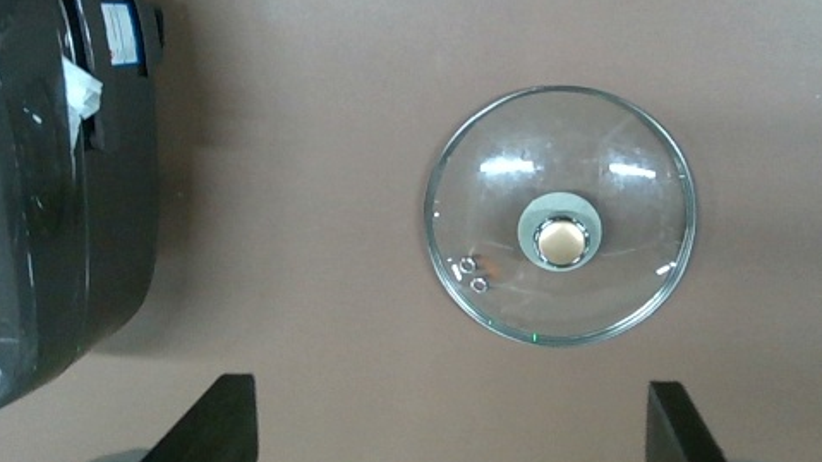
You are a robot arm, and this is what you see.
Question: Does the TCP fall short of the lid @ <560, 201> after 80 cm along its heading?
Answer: no

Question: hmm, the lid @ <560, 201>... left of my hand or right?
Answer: right

